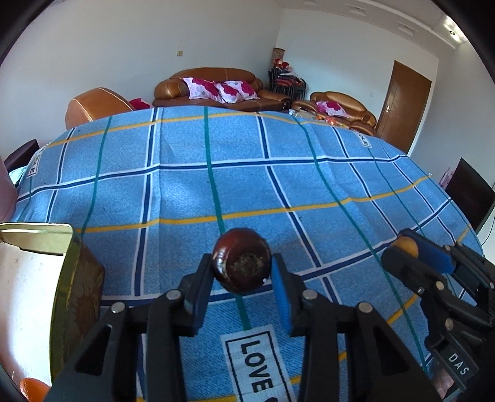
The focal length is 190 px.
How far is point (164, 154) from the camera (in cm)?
21.7
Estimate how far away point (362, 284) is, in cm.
14.4
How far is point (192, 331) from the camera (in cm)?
6.5
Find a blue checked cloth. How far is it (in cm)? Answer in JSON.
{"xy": [216, 173], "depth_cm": 22.4}
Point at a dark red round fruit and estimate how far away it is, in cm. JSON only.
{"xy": [242, 260], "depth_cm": 10.5}
